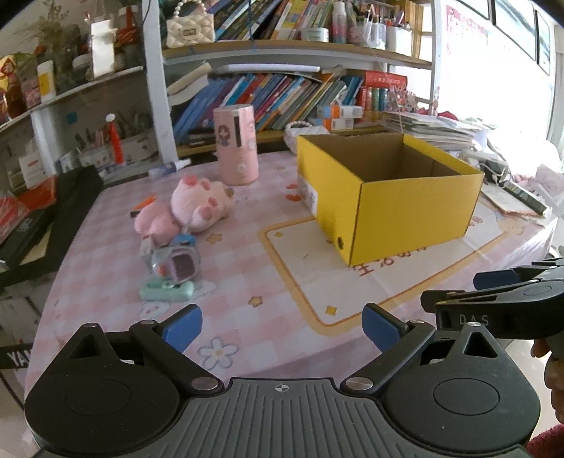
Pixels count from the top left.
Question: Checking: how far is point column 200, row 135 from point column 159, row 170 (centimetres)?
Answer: 16.3

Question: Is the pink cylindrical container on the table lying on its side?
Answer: No, it is standing upright.

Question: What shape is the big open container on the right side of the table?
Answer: A rectangular box

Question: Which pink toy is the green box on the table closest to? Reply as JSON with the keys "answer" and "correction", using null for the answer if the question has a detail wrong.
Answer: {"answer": null, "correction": "The large box on the table is yellow, not green."}

